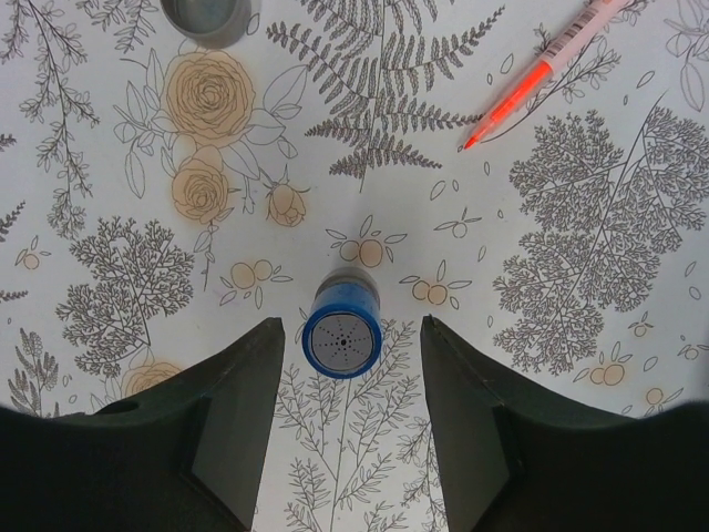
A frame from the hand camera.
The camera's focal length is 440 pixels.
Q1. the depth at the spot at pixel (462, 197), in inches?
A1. About 7.7 in

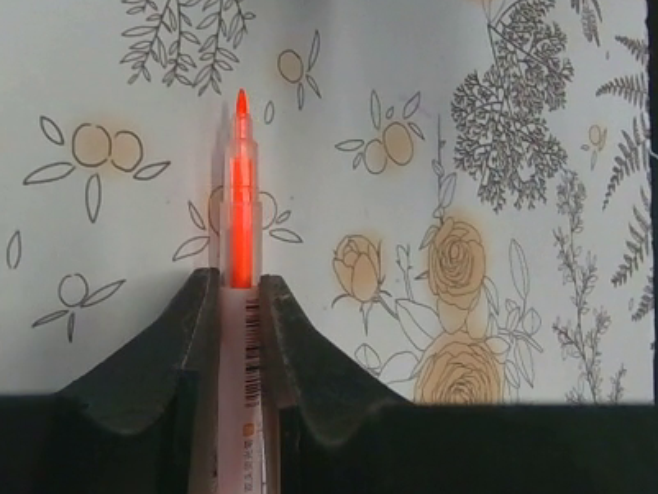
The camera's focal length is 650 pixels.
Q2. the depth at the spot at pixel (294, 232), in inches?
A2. About 6.6 in

